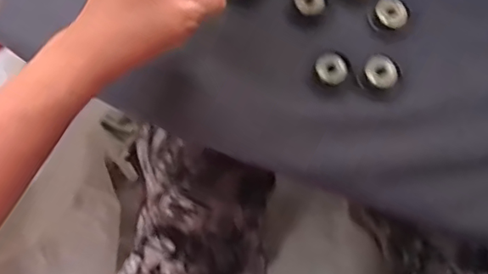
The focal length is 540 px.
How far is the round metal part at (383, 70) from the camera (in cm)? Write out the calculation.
Edges: (363, 73), (399, 73)
True span ~ 2.7 cm
Apparent span = 399 - 363 = 36 px
Depth = focal length * true span / apparent span = 540 * 2.7 / 36 = 40.5 cm
